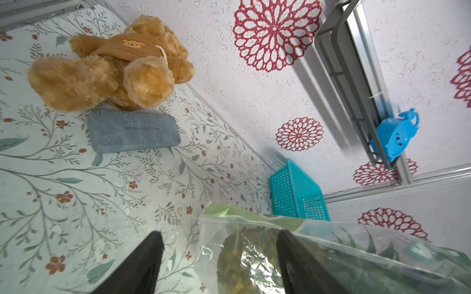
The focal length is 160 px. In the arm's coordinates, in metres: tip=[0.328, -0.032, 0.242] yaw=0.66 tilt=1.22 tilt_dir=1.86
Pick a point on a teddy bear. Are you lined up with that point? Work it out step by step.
Teddy bear: at (128, 69)
Where the gripper would land, going straight down: (105, 254)
Gap right in the picture ≈ -0.075 m (as if seen from straight overhead; perspective puts the point's pixel right of the landing spot)
Gap up in the picture ≈ 0.184 m
Picture right, in the arm's axes = (cos(yaw), sin(yaw)) = (cos(0.66), sin(0.66)) = (0.790, 0.613)
Picture up, in the arm's axes = (-sin(yaw), cos(yaw)) = (-0.613, 0.790)
Move = gap right × picture right + gap up × picture up = -0.075 × (0.790, 0.613) + 0.184 × (-0.613, 0.790) = (-0.172, 0.099) m
Target = tip + move = (0.328, -0.032) + (-0.172, 0.099) = (0.156, 0.067) m
Length of the move = √((-0.172)² + 0.099²) = 0.198 m
Lined up (within 0.02 m)? 0.198 ≥ 0.02, so no
